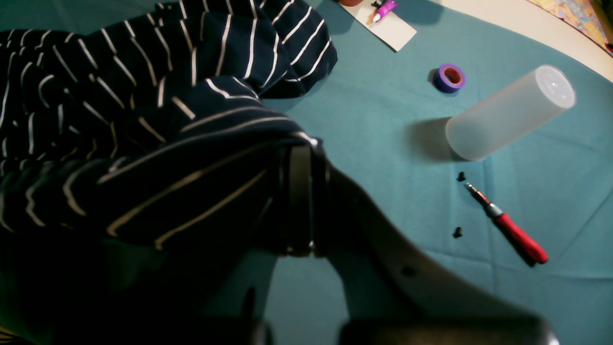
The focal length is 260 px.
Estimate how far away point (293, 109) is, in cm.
36.3
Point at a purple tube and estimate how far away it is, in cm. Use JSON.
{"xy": [380, 15], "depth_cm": 46.9}
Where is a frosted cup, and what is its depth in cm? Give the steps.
Location: (539, 96)
Opposite edges: (497, 92), (522, 135)
Apparent size = sqrt((522 - 497)^2 + (135 - 92)^2) = 50 px
Real size ≈ 6.5 cm
Depth = focal length * real size / apparent size = 260 * 6.5 / 50 = 33.8 cm
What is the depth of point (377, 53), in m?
0.443
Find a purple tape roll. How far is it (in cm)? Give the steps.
Location: (450, 78)
Opposite edges: (438, 68), (458, 88)
Apparent size = sqrt((458 - 438)^2 + (88 - 68)^2) = 28 px
Real size ≈ 4.9 cm
Depth = focal length * real size / apparent size = 260 * 4.9 / 28 = 45.5 cm
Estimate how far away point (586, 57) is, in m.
0.618
